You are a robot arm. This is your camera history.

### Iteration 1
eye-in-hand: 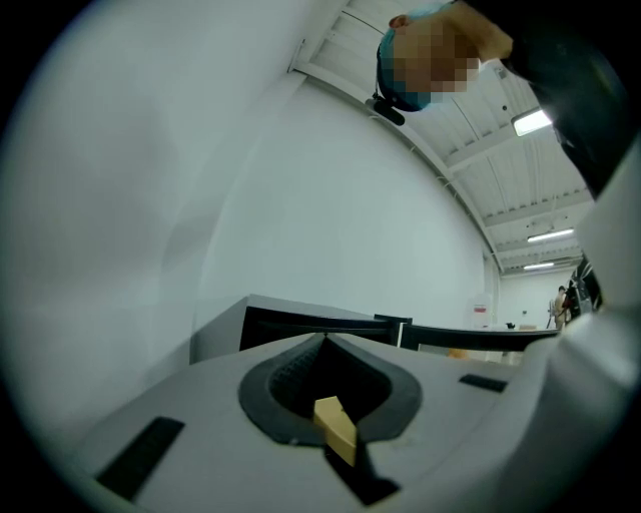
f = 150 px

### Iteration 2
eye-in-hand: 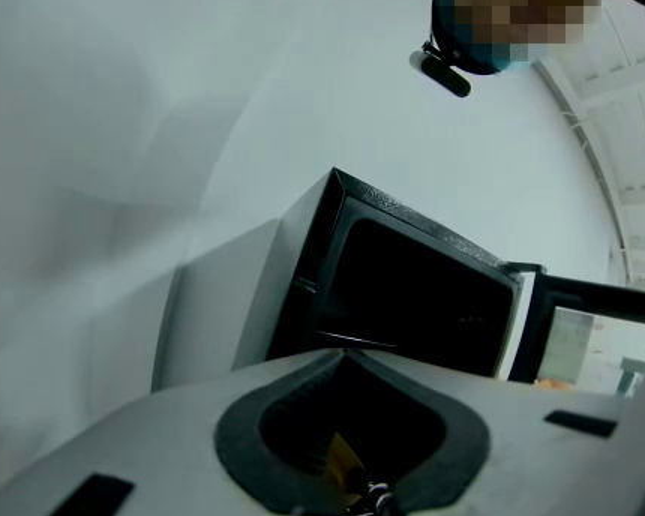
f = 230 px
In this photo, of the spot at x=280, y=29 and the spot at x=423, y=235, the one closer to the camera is the spot at x=423, y=235.
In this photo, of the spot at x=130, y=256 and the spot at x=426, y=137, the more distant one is the spot at x=426, y=137.
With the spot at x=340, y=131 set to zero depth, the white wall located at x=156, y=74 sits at -21.5 centimeters.
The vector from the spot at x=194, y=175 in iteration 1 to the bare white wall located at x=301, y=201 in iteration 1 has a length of 47.2 centimeters.
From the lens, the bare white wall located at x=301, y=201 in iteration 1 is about 69.0 centimeters away.
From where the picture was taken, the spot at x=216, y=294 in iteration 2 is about 52.1 centimeters away.
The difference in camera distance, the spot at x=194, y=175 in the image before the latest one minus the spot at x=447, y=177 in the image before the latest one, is -103.4 centimeters.
